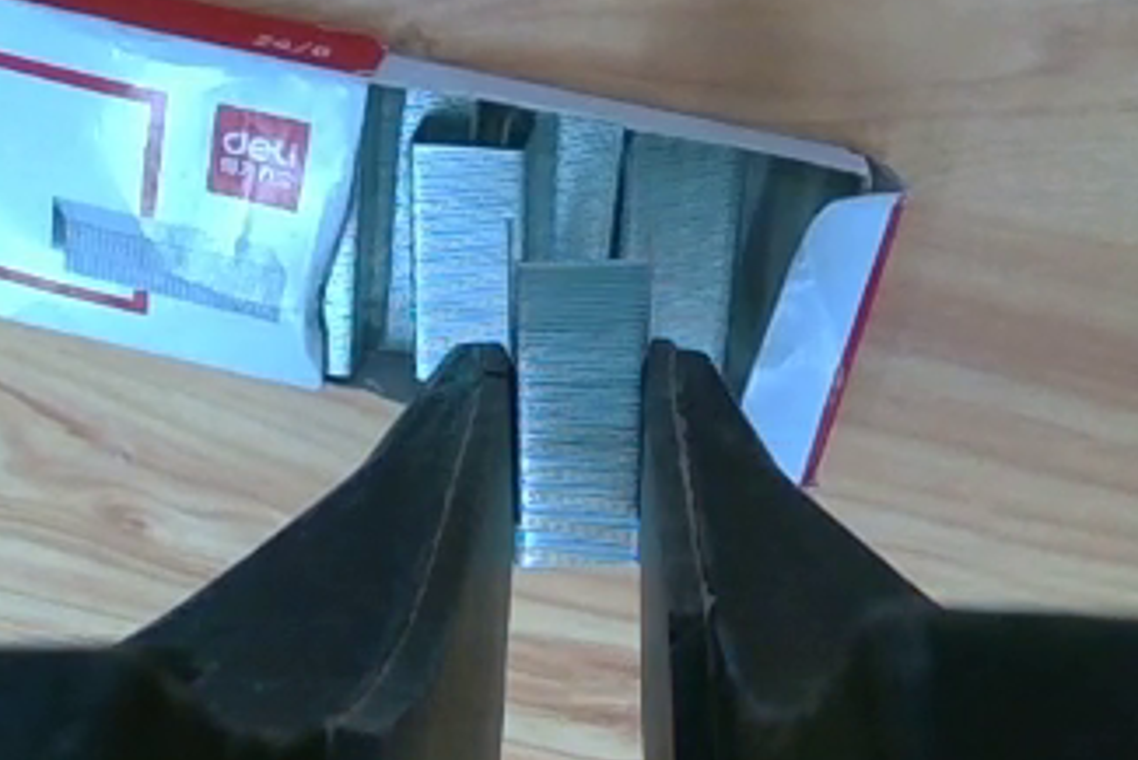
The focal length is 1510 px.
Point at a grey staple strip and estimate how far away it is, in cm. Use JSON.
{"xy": [681, 173], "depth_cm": 15.8}
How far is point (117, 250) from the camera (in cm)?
16.2
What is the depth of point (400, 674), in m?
0.07
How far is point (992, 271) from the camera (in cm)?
16.5
